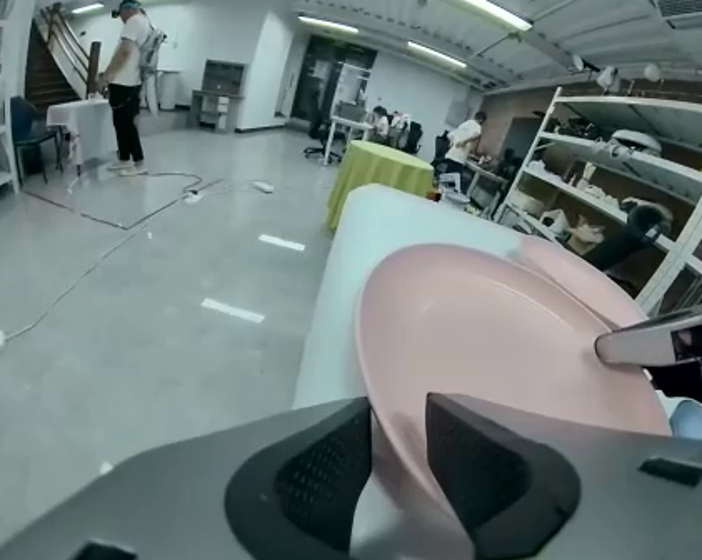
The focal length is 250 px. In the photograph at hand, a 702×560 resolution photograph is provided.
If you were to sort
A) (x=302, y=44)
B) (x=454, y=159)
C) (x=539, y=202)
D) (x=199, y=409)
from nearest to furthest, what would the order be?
(x=199, y=409) < (x=539, y=202) < (x=454, y=159) < (x=302, y=44)

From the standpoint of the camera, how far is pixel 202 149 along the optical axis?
10.282 ft

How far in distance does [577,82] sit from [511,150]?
143.4 cm

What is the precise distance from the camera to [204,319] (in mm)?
1097

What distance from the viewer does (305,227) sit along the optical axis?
79.73 inches

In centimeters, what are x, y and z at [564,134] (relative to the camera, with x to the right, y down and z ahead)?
(199.7, -143.3, 165.5)

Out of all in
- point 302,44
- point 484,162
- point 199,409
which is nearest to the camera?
point 199,409

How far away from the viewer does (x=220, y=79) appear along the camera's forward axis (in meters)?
3.84

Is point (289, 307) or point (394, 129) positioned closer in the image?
point (289, 307)

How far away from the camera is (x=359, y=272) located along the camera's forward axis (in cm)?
23.0

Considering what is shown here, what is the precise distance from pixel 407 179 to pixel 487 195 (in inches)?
147.05

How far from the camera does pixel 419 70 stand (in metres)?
4.46

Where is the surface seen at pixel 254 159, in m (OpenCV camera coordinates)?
(-1.367, -1.619, 3.235)

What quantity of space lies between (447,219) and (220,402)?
93.5 centimetres

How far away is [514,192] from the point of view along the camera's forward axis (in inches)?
91.92

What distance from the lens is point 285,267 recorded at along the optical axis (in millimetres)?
1547

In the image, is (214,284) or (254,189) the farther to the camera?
(254,189)

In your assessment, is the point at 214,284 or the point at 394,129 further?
the point at 394,129

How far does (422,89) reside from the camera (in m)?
4.66

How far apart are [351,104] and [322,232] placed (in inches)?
100.33

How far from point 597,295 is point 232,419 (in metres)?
1.06

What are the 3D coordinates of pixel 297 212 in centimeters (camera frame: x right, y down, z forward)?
(-48.1, -59.0, 220.9)

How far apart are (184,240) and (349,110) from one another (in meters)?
3.07
